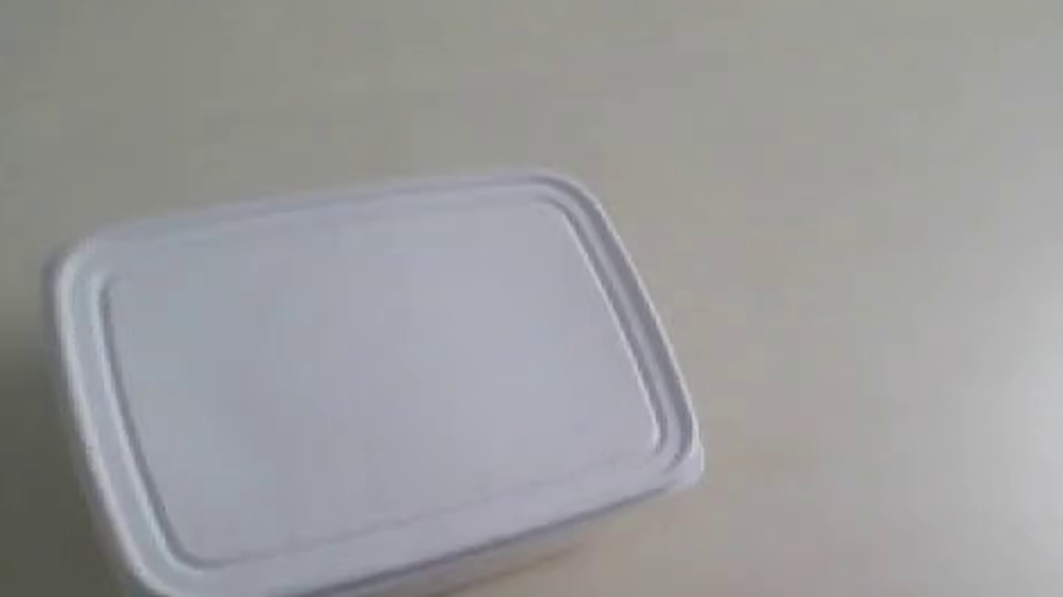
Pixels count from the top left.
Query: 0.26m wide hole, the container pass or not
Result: Yes.
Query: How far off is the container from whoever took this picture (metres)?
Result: Roughly 0.341m.
